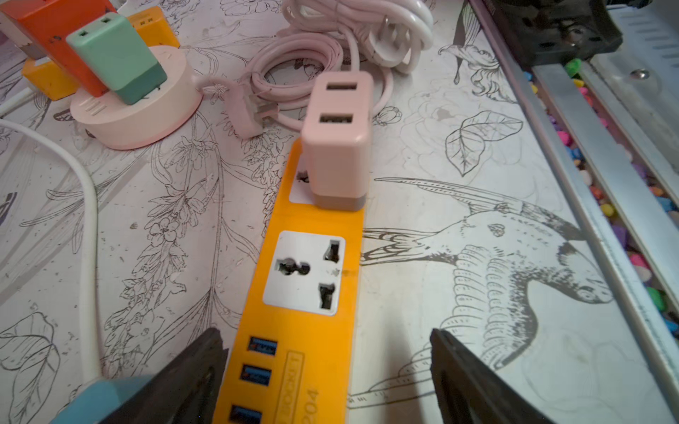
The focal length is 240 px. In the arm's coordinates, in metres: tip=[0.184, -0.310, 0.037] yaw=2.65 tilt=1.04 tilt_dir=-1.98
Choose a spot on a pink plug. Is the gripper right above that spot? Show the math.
Pink plug: at (336, 146)
Where the gripper would land: (334, 345)
Gap right in the image ≈ 0.008 m
Gap up in the image ≈ 0.072 m
Image right, in the arm's axes = (cos(yaw), sin(yaw)) = (cos(2.65), sin(2.65)) = (-0.882, 0.472)
Image up, in the arm's axes = (-sin(yaw), cos(yaw)) = (-0.472, -0.882)
Move = gap right × image right + gap up × image up = 0.008 × (-0.882, 0.472) + 0.072 × (-0.472, -0.882) = (-0.041, -0.060) m
Target = tip + move = (0.184, -0.310) + (-0.041, -0.060) = (0.143, -0.370) m
Distance to move = √((-0.041)² + (-0.060)²) = 0.073 m
Lined up (within 0.02 m)? 0.073 ≥ 0.02, so no
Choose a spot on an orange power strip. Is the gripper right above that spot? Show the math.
Orange power strip: at (294, 330)
Where the gripper would land: (334, 345)
Gap right in the image ≈ -0.019 m
Gap up in the image ≈ 0.007 m
Image right, in the arm's axes = (cos(yaw), sin(yaw)) = (cos(2.65), sin(2.65)) = (-0.882, 0.472)
Image up, in the arm's axes = (-sin(yaw), cos(yaw)) = (-0.472, -0.882)
Move = gap right × image right + gap up × image up = -0.019 × (-0.882, 0.472) + 0.007 × (-0.472, -0.882) = (0.013, -0.015) m
Target = tip + move = (0.184, -0.310) + (0.013, -0.015) = (0.197, -0.325) m
Distance to move = √(0.013² + (-0.015)²) = 0.01985 m
Lined up (within 0.02 m)? 0.01985 < 0.02, so yes
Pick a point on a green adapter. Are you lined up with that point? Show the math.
Green adapter: at (114, 55)
Where the gripper would land: (334, 345)
Gap right in the image ≈ -0.150 m
Gap up in the image ≈ 0.170 m
Image right, in the arm's axes = (cos(yaw), sin(yaw)) = (cos(2.65), sin(2.65)) = (-0.882, 0.472)
Image up, in the arm's axes = (-sin(yaw), cos(yaw)) = (-0.472, -0.882)
Move = gap right × image right + gap up × image up = -0.150 × (-0.882, 0.472) + 0.170 × (-0.472, -0.882) = (0.052, -0.221) m
Target = tip + move = (0.184, -0.310) + (0.052, -0.221) = (0.236, -0.531) m
Distance to move = √(0.052² + (-0.221)²) = 0.227 m
Lined up (within 0.02 m)? 0.227 ≥ 0.02, so no
